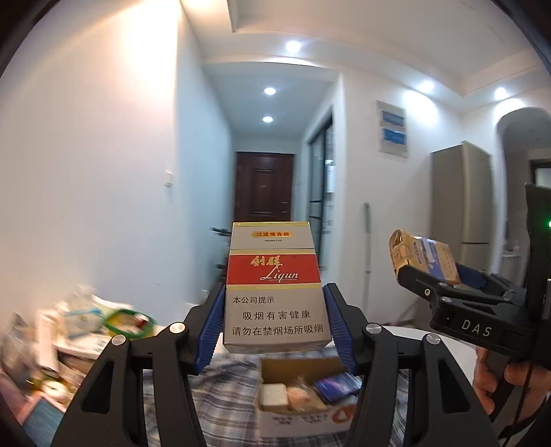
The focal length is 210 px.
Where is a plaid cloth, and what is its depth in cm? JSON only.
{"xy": [224, 391], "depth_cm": 33.7}
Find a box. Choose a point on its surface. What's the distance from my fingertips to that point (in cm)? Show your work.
Where the fingertips would meet: pixel (274, 287), depth ~ 13.1 cm
Box: pixel (276, 311), depth ~ 10.1 cm
Forward = object depth - fingertip depth = 10.1 - 13.1 = -3.0 cm
Right of the fingertips ~ 0.1 cm
Down from the fingertips ~ 0.5 cm
Straight-line distance = sqrt(forward**2 + right**2 + down**2) = sqrt((-3.0)**2 + 0.1**2 + 0.5**2) = 3.0 cm
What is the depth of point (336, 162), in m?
1.730
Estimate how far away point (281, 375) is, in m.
0.346
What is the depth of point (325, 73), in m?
1.506
